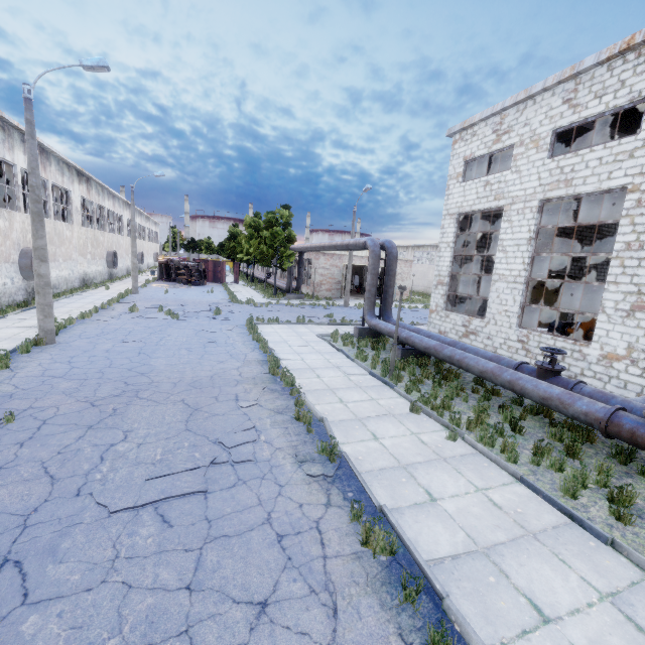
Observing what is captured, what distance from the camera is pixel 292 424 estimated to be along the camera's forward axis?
773 centimetres

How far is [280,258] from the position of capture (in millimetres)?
31516

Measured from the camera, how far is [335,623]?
3529 millimetres

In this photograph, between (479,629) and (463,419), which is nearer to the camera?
(479,629)

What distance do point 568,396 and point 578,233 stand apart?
1935cm

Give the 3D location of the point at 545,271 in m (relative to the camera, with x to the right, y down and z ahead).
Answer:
(14.53, -3.31, 20.98)

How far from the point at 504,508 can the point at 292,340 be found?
11695mm

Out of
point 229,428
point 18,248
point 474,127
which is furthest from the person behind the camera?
point 18,248

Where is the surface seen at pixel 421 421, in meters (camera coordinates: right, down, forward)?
(2.58, 2.58, 8.39)

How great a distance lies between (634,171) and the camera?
989cm

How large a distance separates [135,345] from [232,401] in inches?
273

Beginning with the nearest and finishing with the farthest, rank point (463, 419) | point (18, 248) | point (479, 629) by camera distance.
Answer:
point (479, 629), point (463, 419), point (18, 248)

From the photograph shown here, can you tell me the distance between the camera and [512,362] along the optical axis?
10094 millimetres

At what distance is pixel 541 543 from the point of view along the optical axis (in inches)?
189

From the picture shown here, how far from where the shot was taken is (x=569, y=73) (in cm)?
1141

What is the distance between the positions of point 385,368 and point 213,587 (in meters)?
8.87

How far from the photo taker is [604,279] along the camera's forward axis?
75.8 feet

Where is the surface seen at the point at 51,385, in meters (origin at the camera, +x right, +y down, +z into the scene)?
(-7.43, 1.73, 8.86)

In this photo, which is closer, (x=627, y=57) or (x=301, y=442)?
(x=301, y=442)

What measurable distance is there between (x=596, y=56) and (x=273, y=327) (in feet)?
55.7

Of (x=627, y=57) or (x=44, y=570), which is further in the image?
(x=627, y=57)

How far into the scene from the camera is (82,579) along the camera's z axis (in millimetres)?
3781

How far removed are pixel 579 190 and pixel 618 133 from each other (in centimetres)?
650
